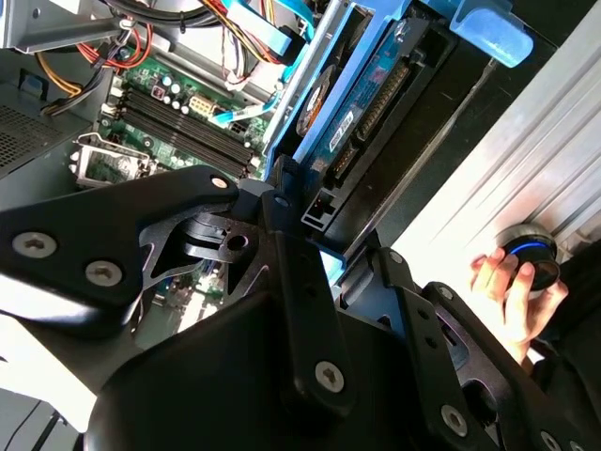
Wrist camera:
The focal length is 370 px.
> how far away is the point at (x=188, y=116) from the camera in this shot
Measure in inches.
roughly 14.0 in
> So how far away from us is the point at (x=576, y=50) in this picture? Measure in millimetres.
roughly 331 mm
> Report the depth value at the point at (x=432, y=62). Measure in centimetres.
roughly 10.8 cm
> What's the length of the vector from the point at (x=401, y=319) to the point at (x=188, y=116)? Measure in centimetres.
roughly 32.1 cm
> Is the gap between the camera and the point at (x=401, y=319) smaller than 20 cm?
yes
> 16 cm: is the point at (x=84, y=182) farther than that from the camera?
yes
